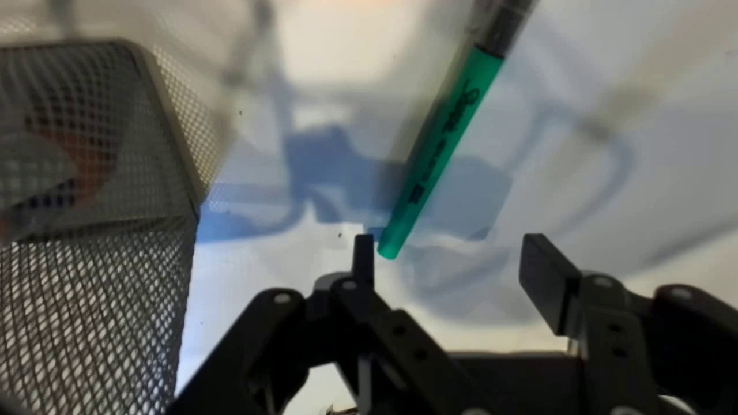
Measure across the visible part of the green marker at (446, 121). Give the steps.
Real size: about 1.2 cm
Endpoints: (434, 114), (464, 131)
Apparent size = sqrt((464 - 434)^2 + (131 - 114)^2) = 34 px
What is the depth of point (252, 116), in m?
0.142
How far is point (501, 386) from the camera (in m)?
0.086
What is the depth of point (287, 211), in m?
0.169
